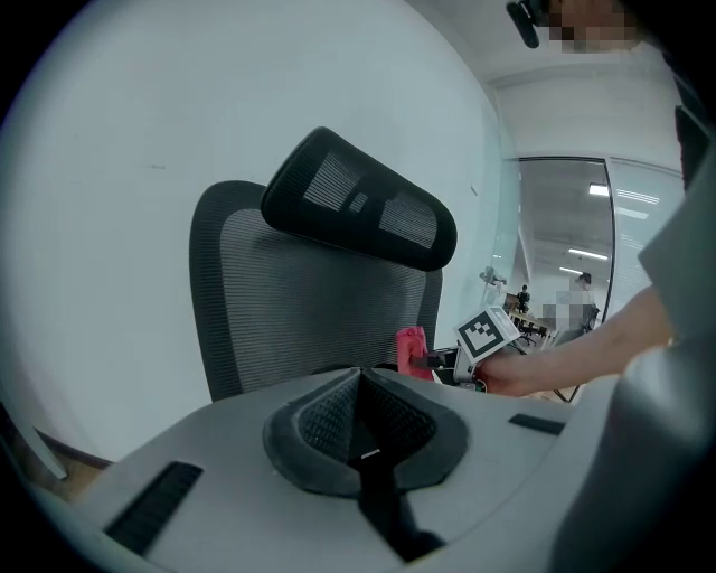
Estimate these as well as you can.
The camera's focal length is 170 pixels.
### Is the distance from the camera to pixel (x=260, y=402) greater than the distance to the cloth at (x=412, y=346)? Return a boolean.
false

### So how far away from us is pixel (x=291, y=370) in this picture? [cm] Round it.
23 centimetres

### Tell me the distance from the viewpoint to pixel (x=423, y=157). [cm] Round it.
47 centimetres

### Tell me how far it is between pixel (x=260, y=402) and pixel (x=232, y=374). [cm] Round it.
18 centimetres

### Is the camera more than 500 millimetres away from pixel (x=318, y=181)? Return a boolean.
false

